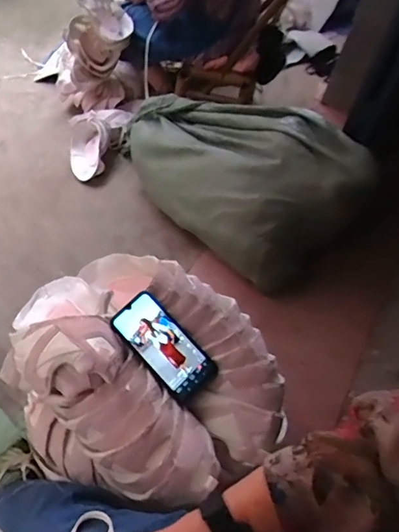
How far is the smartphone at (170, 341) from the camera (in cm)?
66.7
